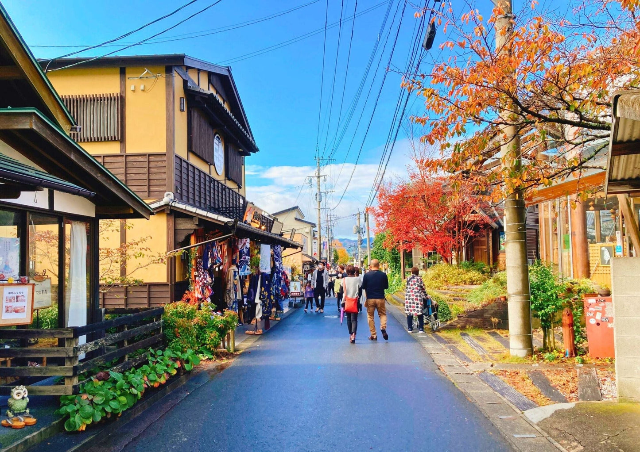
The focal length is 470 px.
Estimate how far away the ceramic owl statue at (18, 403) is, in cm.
487.1
